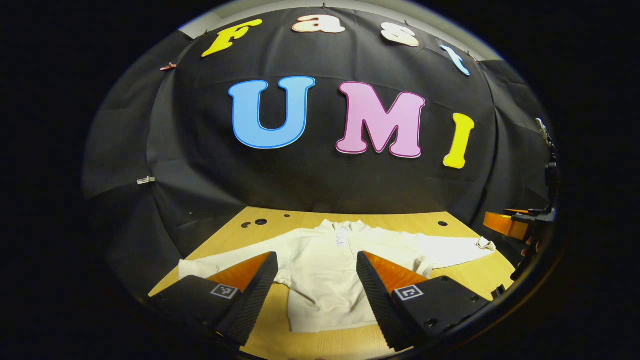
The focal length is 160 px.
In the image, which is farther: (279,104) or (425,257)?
(279,104)

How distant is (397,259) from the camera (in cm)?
36.5

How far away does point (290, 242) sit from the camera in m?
0.494

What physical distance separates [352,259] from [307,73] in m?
0.700

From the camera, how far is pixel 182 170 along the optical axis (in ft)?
1.765

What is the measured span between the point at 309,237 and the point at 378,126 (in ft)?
1.623

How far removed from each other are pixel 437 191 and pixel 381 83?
0.582 metres

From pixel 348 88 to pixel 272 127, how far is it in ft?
1.012

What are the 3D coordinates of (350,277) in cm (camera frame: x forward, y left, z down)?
(32.5, -7.5, 26.3)

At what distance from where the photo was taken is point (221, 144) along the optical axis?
55.4cm

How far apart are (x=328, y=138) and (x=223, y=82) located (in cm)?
52.1

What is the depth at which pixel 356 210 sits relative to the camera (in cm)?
67.3

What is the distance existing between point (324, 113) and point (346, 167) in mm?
237

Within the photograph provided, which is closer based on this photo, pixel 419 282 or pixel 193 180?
pixel 419 282

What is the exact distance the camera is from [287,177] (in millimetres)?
619

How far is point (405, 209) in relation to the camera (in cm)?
65.4

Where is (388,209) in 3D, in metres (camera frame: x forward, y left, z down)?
(0.659, -0.308, 0.133)

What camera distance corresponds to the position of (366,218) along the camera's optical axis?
0.646 meters

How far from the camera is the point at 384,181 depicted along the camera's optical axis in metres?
0.598

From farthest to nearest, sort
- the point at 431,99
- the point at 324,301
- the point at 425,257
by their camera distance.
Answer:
the point at 431,99, the point at 425,257, the point at 324,301

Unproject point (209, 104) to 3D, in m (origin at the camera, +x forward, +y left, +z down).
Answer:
(0.467, 0.458, -0.372)

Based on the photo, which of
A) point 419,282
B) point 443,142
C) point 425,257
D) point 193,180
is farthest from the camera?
point 193,180

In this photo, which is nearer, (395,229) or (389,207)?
(395,229)
